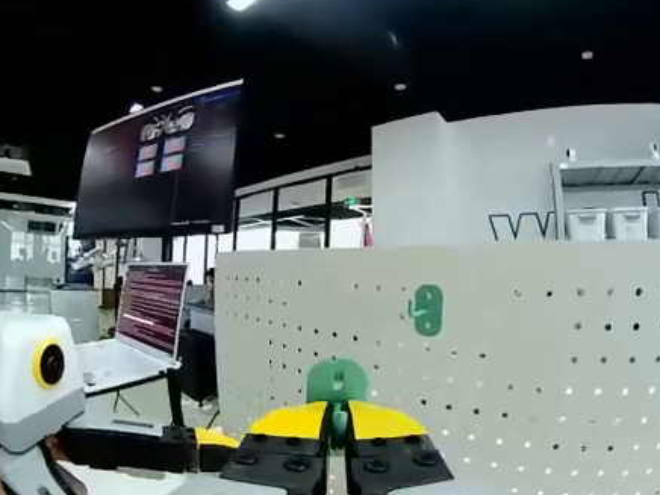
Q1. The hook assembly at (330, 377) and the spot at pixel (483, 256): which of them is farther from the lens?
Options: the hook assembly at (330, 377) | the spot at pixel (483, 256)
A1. the spot at pixel (483, 256)

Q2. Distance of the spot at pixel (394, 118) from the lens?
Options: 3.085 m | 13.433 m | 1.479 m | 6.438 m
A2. 3.085 m

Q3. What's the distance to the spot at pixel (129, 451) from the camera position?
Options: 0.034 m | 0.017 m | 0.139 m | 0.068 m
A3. 0.139 m

